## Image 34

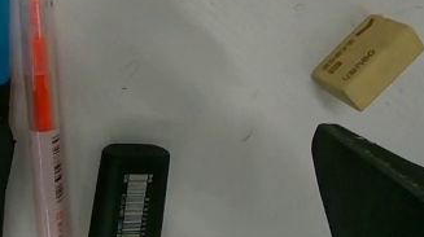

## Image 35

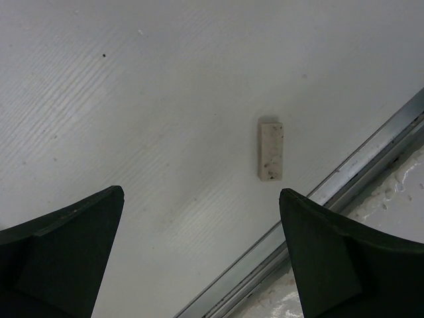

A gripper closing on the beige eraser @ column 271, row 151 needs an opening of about 0.9 in.
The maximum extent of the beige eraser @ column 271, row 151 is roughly 2.2 in.
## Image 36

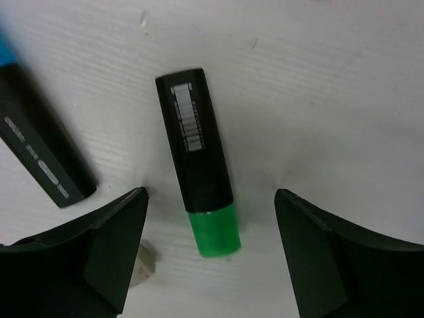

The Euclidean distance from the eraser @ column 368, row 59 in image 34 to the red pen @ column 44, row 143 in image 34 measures 4.4 in.
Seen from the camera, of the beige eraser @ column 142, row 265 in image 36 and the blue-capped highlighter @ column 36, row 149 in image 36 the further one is the beige eraser.
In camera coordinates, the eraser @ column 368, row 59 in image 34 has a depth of 6.9 in.
